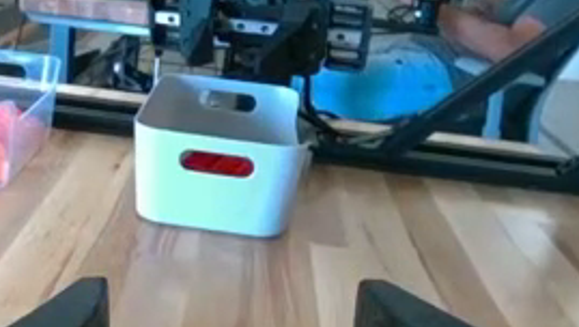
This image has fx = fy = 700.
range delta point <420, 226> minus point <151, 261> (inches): 5.6
